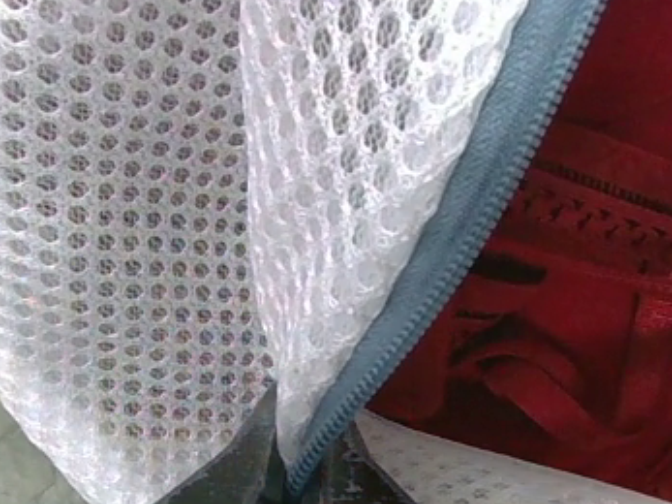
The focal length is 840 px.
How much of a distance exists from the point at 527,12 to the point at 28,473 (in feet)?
0.458

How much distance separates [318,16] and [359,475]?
5.2 centimetres

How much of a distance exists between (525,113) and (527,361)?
7.7 cm

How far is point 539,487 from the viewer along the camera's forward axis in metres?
0.143

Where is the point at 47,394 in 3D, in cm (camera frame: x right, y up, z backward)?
(-4.8, -2.4, -13.9)

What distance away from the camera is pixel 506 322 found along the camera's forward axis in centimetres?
15.2

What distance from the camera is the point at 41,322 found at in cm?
13.4

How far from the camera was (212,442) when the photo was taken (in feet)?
0.477

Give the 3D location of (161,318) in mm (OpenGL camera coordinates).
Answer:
(-29, -11, -140)

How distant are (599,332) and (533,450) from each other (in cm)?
2.5

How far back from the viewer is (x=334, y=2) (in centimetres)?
9.0

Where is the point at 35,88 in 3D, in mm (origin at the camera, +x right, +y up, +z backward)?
(-42, 23, -118)

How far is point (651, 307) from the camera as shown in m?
0.146

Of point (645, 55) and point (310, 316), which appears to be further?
point (645, 55)

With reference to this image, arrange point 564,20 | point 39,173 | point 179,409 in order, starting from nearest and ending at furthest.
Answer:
1. point 564,20
2. point 39,173
3. point 179,409

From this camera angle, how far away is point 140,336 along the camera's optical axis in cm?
14.0

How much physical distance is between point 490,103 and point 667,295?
0.076 m

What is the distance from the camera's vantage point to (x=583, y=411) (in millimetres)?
150

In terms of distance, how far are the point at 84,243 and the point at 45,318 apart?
0.047 ft

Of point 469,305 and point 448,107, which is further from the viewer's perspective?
point 469,305

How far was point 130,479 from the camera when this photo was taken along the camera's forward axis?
14.5 cm

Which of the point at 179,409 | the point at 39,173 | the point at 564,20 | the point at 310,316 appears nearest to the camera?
the point at 564,20

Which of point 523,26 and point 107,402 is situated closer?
point 523,26
